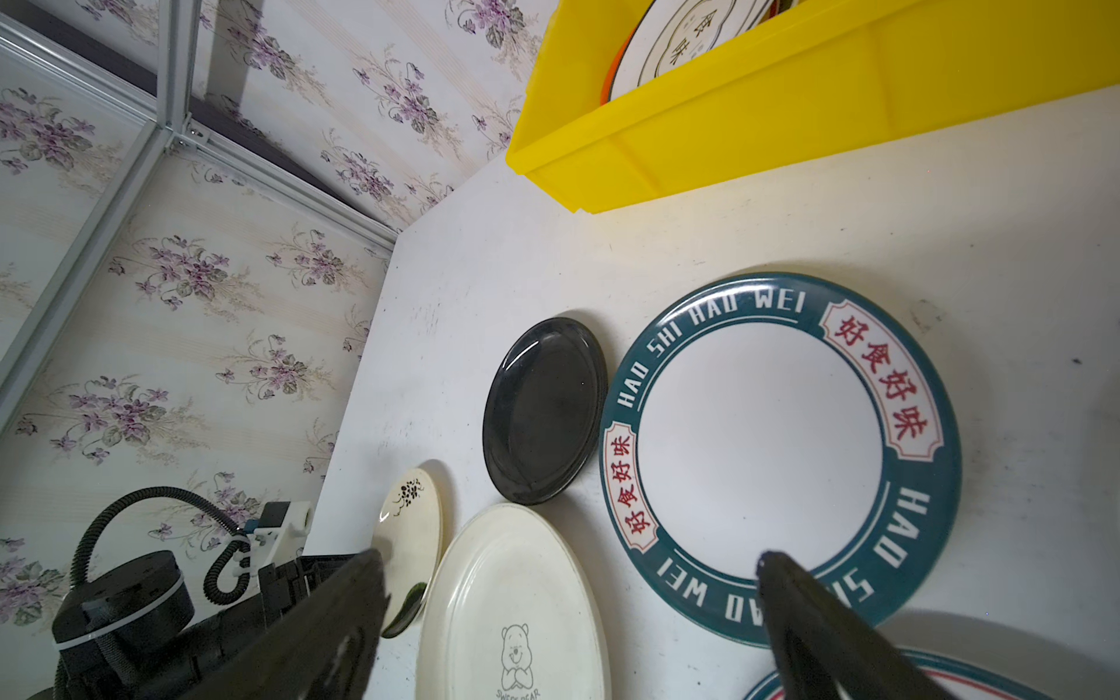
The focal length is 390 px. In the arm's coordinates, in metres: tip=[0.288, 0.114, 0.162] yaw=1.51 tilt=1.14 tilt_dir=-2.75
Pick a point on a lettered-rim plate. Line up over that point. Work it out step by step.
Lettered-rim plate: pixel (884, 560)
Going straight down, the gripper lands at: (777, 568)
Offset right in the image ≈ 0.046 m
Offset up in the image ≈ 0.002 m
Image right, in the arm's axes = (cos(yaw), sin(yaw)) = (cos(1.51), sin(1.51)) = (0.061, 0.998)
Image up, in the arm's axes = (-sin(yaw), cos(yaw)) = (-0.998, 0.061)
Move = offset right × image right + offset up × image up = 0.046 × (0.061, 0.998) + 0.002 × (-0.998, 0.061) = (0.001, 0.046) m
Goal = tip + move = (0.288, 0.114) + (0.001, 0.046) = (0.289, 0.160) m
Length of the move = √(0.001² + 0.046²) = 0.046 m
Already lined up (within 0.02 m)? 0.046 ≥ 0.02, so no
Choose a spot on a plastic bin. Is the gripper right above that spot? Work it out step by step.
Plastic bin: pixel (849, 74)
Going straight down, the gripper lands at: (777, 568)
Offset right in the image ≈ 0.099 m
Offset up in the image ≈ 0.194 m
Image right, in the arm's axes = (cos(yaw), sin(yaw)) = (cos(1.51), sin(1.51)) = (0.061, 0.998)
Image up, in the arm's axes = (-sin(yaw), cos(yaw)) = (-0.998, 0.061)
Move = offset right × image right + offset up × image up = 0.099 × (0.061, 0.998) + 0.194 × (-0.998, 0.061) = (-0.188, 0.111) m
Goal = tip + move = (0.288, 0.114) + (-0.188, 0.111) = (0.100, 0.225) m
Length of the move = √((-0.188)² + 0.111²) = 0.218 m
Lined up (within 0.02 m)? 0.218 ≥ 0.02, so no
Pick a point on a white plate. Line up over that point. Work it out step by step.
White plate: pixel (410, 521)
Going straight down, the gripper lands at: (777, 568)
Offset right in the image ≈ -0.384 m
Offset up in the image ≈ 0.046 m
Image right, in the arm's axes = (cos(yaw), sin(yaw)) = (cos(1.51), sin(1.51)) = (0.061, 0.998)
Image up, in the arm's axes = (-sin(yaw), cos(yaw)) = (-0.998, 0.061)
Move = offset right × image right + offset up × image up = -0.384 × (0.061, 0.998) + 0.046 × (-0.998, 0.061) = (-0.069, -0.380) m
Goal = tip + move = (0.288, 0.114) + (-0.069, -0.380) = (0.219, -0.266) m
Length of the move = √((-0.069)² + (-0.380)²) = 0.386 m
Already lined up (within 0.02 m)? 0.386 ≥ 0.02, so no
